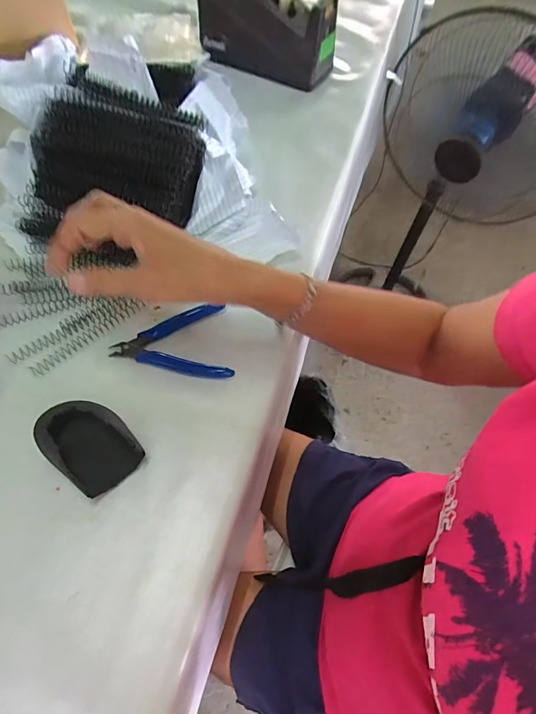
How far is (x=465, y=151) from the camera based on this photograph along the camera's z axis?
863mm

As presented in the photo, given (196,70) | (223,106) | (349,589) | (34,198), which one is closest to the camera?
(349,589)

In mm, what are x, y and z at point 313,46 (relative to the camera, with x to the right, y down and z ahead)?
(56, -410, 636)

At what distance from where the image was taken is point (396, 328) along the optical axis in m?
0.40

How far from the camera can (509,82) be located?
81.0 cm

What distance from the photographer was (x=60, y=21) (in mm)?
586

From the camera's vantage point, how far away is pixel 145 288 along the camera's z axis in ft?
0.99

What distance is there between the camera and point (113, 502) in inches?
12.32

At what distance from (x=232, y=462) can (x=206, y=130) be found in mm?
399

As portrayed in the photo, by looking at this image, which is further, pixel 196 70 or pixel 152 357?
pixel 196 70

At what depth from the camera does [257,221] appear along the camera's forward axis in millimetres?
495

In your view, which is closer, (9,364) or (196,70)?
(9,364)

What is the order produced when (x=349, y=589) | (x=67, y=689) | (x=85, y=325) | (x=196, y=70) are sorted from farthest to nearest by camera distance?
1. (x=196, y=70)
2. (x=85, y=325)
3. (x=349, y=589)
4. (x=67, y=689)

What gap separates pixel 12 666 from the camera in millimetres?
237

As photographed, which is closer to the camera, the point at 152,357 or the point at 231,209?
the point at 152,357

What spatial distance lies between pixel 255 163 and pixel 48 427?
0.43m

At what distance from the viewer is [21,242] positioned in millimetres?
456

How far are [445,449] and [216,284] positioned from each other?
1.11m

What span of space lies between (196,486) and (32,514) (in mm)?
135

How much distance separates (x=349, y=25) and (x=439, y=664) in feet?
2.96

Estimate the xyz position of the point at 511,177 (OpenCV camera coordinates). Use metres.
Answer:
(0.455, -0.325, 0.873)

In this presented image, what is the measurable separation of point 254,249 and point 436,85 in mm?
572

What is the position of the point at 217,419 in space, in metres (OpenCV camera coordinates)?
(-0.048, 0.061, 0.368)
